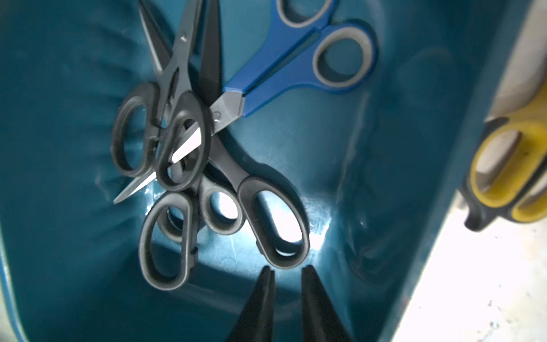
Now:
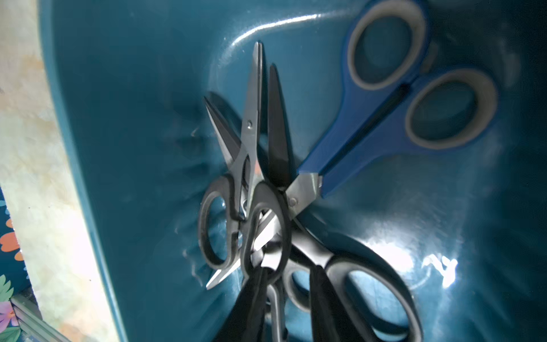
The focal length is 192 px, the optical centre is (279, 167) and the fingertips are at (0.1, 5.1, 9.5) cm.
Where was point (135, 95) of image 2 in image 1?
out of view
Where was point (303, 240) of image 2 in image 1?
[222, 158]
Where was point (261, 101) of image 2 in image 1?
[199, 15]
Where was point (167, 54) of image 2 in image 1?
out of view
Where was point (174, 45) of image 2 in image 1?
out of view
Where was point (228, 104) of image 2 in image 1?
[166, 15]
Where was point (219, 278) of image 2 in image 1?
[129, 191]
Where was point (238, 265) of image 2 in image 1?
[153, 177]
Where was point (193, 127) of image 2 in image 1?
[123, 26]
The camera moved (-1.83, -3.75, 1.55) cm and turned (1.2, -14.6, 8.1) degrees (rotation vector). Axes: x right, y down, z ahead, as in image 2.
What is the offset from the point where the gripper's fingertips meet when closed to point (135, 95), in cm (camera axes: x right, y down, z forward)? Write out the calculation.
Same point in image 1: out of view, so can't triangulate
Estimated depth: about 8.0 cm
Right of the camera: about -6.0 cm
Down from the camera: about -2.8 cm
Offset = (right, down, depth) - fingertips = (-6.0, -2.8, 8.0) - (0.1, 5.1, 9.5) = (-6.1, -7.9, -1.5) cm
Would the fingertips close on that exact spot? no
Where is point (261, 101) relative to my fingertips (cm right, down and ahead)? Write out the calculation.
Same point in image 1: (199, 15)
Lens distortion: small, but non-square pixels can throw off triangulation
Estimated depth: about 10.3 cm
Right of the camera: about -1.0 cm
Down from the camera: about -3.3 cm
Offset = (right, down, depth) - fingertips = (-1.0, -3.3, 10.3) - (0.1, 5.1, 9.5) = (-1.1, -8.4, 0.8) cm
Would the fingertips close on that exact spot? no
